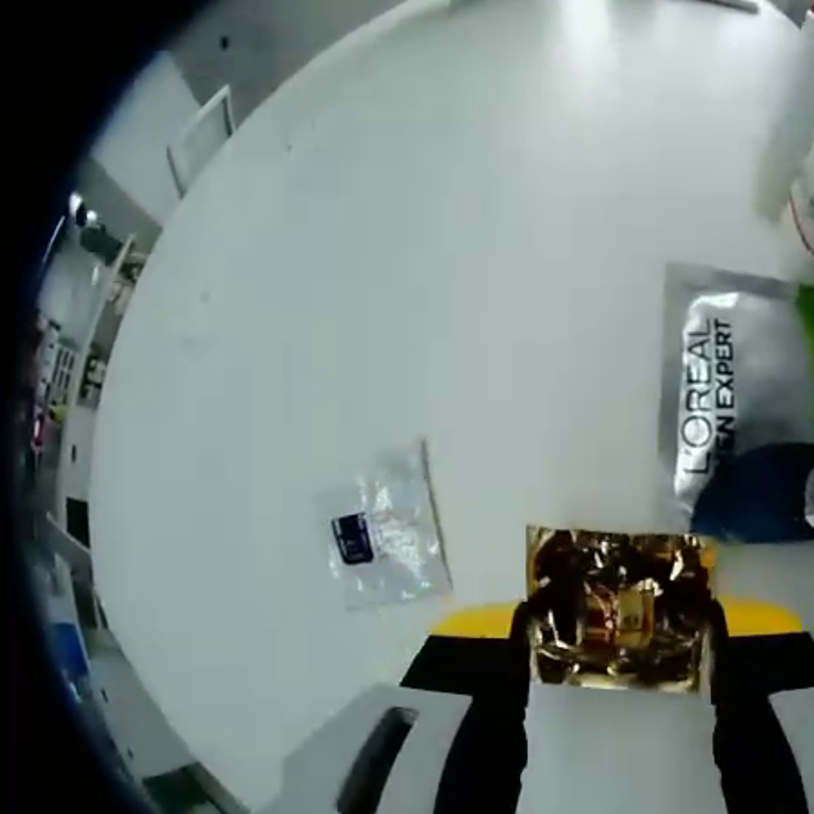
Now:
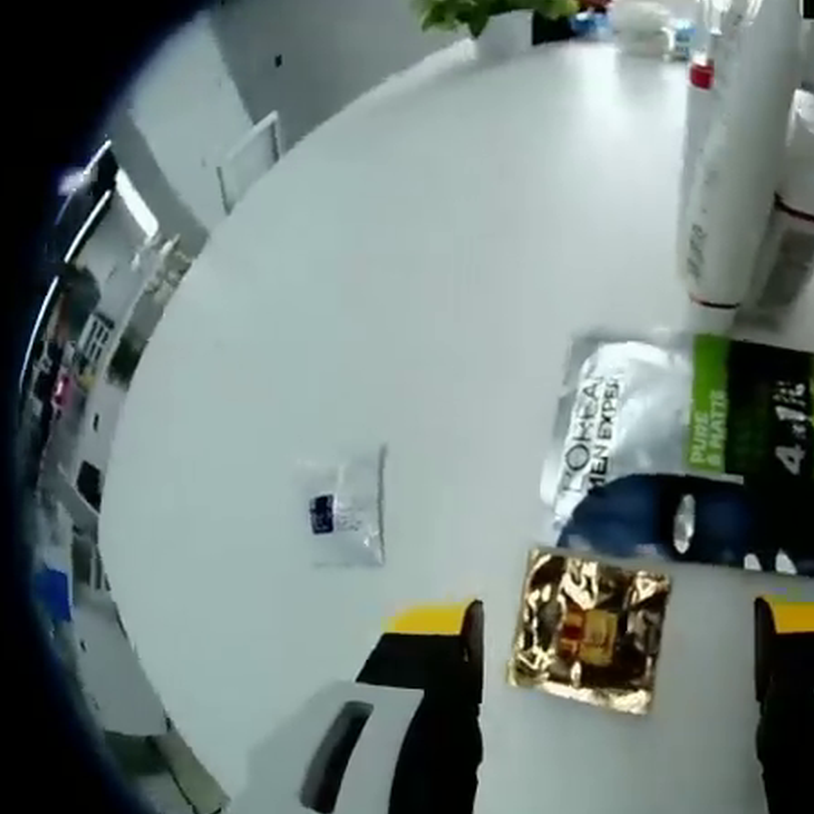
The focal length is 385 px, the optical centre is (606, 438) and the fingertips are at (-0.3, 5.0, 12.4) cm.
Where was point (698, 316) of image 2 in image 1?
[809, 267]
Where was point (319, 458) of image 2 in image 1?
[350, 470]
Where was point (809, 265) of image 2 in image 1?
out of view
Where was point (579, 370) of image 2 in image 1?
[681, 327]
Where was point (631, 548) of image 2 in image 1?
[766, 530]
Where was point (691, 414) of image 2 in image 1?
[811, 376]
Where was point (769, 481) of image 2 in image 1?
out of view
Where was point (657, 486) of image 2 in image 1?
[785, 458]
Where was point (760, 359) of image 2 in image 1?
out of view
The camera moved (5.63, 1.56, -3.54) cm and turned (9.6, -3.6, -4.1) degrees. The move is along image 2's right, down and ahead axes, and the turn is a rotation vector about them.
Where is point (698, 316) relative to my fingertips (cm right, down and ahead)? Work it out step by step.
In image 1: (809, 267)
Lens distortion: too large to triangulate
Depth by eye ≈ 17.9 cm
Right of the camera ≈ 4.6 cm
Down from the camera ≈ -6.0 cm
From the fingertips = (right, down, depth) − fingertips = (4.6, -6.0, 17.9) − (-0.3, 5.0, 12.4) = (4.9, -11.0, 5.5) cm
Would closing now pinch that exact spot? no
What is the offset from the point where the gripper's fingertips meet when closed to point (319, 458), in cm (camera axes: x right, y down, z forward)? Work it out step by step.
In image 1: (350, 470)
Lens distortion: too large to triangulate
Depth by eye ≈ 18.5 cm
Right of the camera ≈ -17.3 cm
Down from the camera ≈ 1.2 cm
From the fingertips = (right, down, depth) − fingertips = (-17.3, 1.2, 18.5) − (-0.3, 5.0, 12.4) = (-17.0, -3.8, 6.1) cm
Would closing now pinch that exact spot? no
